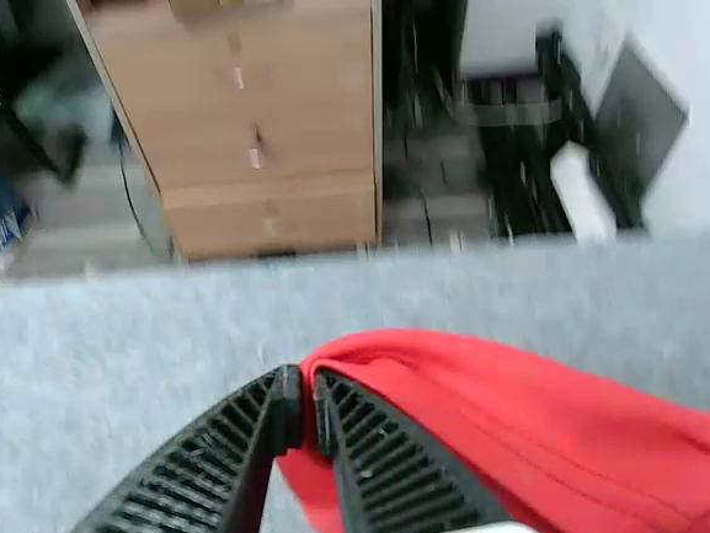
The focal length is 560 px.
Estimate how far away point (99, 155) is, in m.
1.880
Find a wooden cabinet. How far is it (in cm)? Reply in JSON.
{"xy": [256, 111], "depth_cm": 110.2}
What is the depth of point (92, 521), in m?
0.082
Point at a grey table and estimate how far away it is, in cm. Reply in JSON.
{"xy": [96, 371], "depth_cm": 47.0}
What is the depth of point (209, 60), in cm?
102.3
